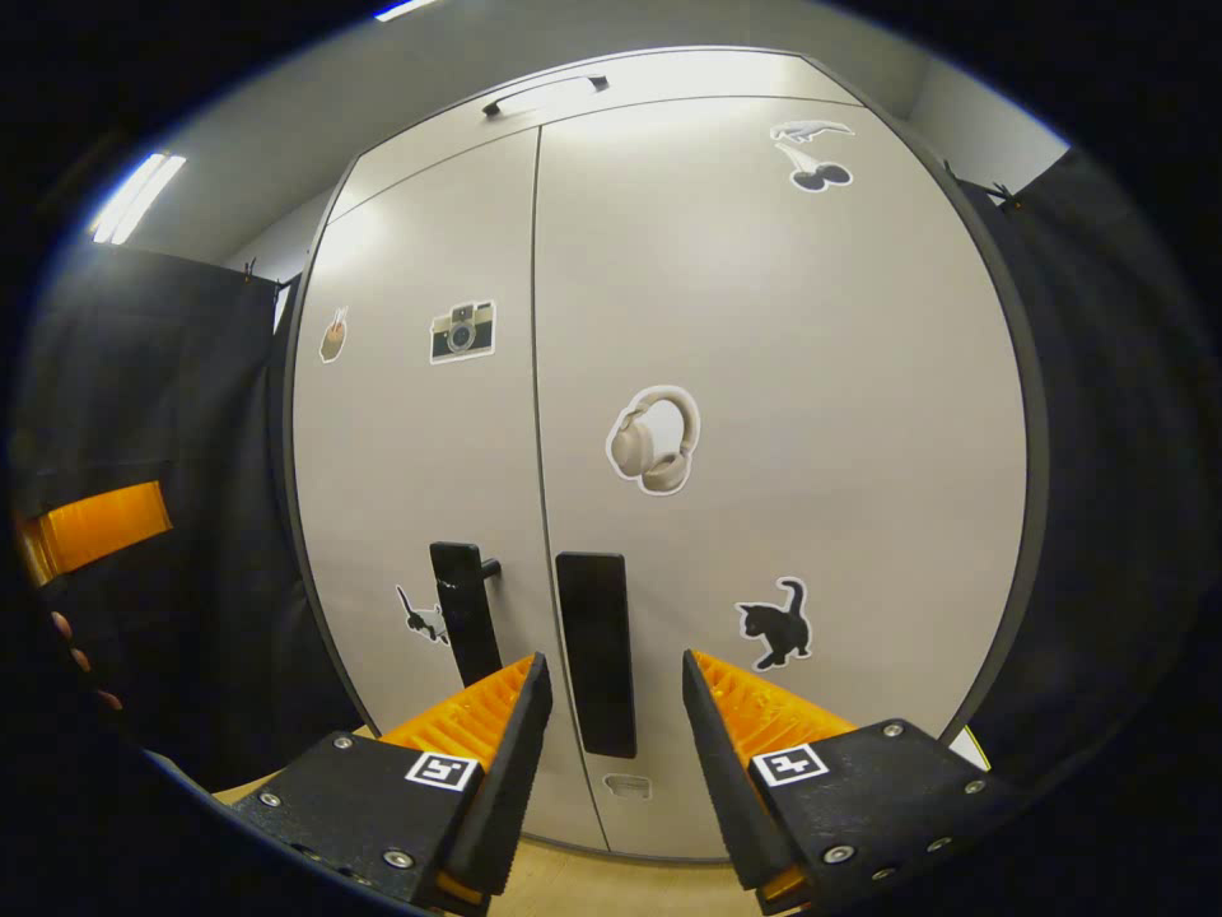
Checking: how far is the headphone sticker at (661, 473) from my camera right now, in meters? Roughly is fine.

0.19 m

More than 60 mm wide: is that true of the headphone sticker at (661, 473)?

no

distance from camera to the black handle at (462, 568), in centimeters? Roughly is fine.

19 cm

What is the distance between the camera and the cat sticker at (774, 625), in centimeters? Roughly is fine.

18 cm

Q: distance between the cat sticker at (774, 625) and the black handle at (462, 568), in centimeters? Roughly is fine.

16 cm

